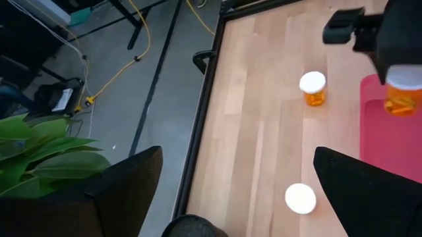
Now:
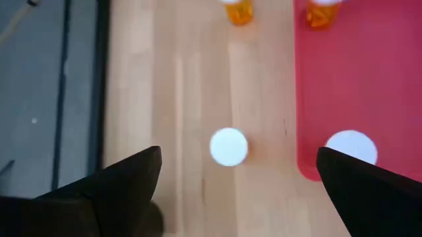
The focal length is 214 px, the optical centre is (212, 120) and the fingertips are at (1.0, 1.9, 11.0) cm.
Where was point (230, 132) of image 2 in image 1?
[303, 187]
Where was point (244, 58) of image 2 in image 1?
[316, 130]
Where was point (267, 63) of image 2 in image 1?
[335, 137]
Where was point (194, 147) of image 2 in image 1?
[266, 193]
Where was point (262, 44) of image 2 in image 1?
[331, 121]
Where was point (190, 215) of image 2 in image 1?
out of view
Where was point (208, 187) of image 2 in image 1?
[275, 230]
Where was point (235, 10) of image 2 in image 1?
[311, 95]
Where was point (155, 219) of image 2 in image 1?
out of view
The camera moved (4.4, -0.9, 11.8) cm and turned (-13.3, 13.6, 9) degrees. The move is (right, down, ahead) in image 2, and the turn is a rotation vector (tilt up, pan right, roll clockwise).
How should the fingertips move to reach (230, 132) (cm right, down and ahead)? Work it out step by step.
Match in image 1: (303, 187)
Lens distortion: small
Without the rotation = (303, 187) rotated by (13.3, -13.6, -9) degrees = (250, 123)
Parallax in x = 250 - 230 = 20 px
Pixels from centre = 250 - 212 = 38 px
Depth = (focal length * move right - pixels from centre * move ahead) / parallax = (214 * 4.4 - 38 * 11.8) / 20 = (941.6 - 448.4) / 20 = 493.2 / 20 = 24.7 cm
Right of the camera = (x - centre x) * depth / focal length = (230 - 212) * 24.7 / 214 = 2.1 cm
Down from the camera = (y - centre y) * depth / focal length = (132 - 120) * 24.7 / 214 = 1.4 cm
Offset = (right, down, depth) - fingertips = (2.1, 1.4, 24.7) - (1.0, 1.9, 11.0) = (1.1, -0.5, 13.7) cm
Between the fingers? no
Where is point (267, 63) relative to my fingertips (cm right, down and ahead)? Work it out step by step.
Match in image 1: (335, 137)
Lens distortion: small
Without the rotation = (335, 137) rotated by (13.3, -13.6, -9) degrees = (273, 74)
Parallax in y = 74 - 63 = 11 px
Pixels from centre = 74 - 120 = -46 px
Depth = (focal length * move down - pixels from centre * move ahead) / parallax = (214 * (-0.9) - (-46) * 11.8) / 11 = (-192.6 - (-542.8)) / 11 = 350.2 / 11 = 31.8 cm
Right of the camera = (x - centre x) * depth / focal length = (267 - 212) * 31.8 / 214 = 8.2 cm
Down from the camera = (y - centre y) * depth / focal length = (63 - 120) * 31.8 / 214 = -8.5 cm
Offset = (right, down, depth) - fingertips = (8.2, -8.5, 31.8) - (1.0, 1.9, 11.0) = (7.2, -10.4, 20.8) cm
Between the fingers? no
